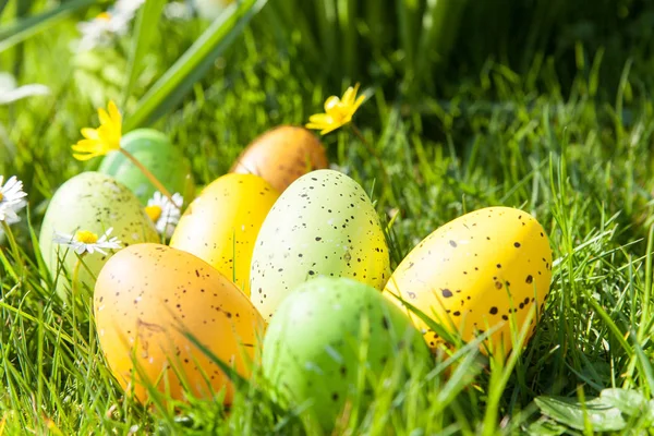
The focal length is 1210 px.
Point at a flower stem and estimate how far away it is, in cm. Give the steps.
Pixel: (75, 293)
Edge pixels: (75, 342), (81, 254)
Apparent span = sqrt((81 - 75)^2 + (342 - 254)^2) = 88 px
Real span: about 2.8 cm
Depth = focal length * real span / apparent span = 1210 * 2.8 / 88 = 38.5 cm
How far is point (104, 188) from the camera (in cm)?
40.7
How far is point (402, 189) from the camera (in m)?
0.488
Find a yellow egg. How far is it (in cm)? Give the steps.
Pixel: (161, 319)
Edge pixels: (98, 280), (249, 365)
Apparent span = sqrt((249 - 98)^2 + (365 - 280)^2) = 173 px
Real span: about 4.9 cm
Depth = focal length * real span / apparent span = 1210 * 4.9 / 173 = 34.3 cm
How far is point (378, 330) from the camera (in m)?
0.323
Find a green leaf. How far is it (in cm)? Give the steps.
Pixel: (582, 412)
Edge pixels: (535, 402), (626, 423)
Apparent span = sqrt((626 - 535)^2 + (423 - 402)^2) = 93 px
Real span: about 2.5 cm
Depth = focal length * real span / apparent span = 1210 * 2.5 / 93 = 32.5 cm
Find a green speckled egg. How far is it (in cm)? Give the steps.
Pixel: (337, 347)
Edge pixels: (263, 364), (415, 329)
Apparent span = sqrt((415 - 263)^2 + (364 - 329)^2) = 156 px
Real span: about 4.2 cm
Depth = focal length * real span / apparent span = 1210 * 4.2 / 156 = 32.6 cm
